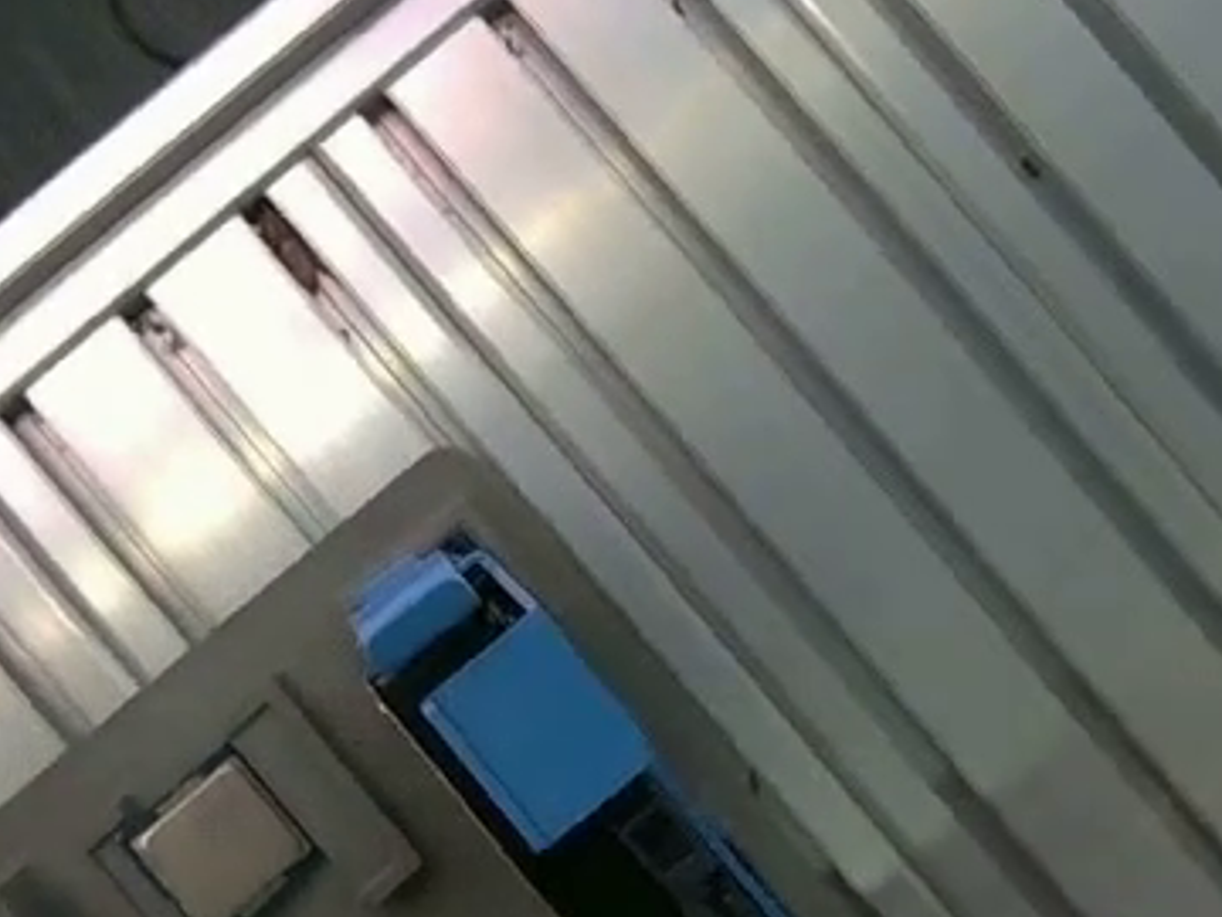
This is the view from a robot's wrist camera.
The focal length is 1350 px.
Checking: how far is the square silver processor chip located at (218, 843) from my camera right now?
0.320 meters.
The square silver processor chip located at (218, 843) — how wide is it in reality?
0.032 meters.
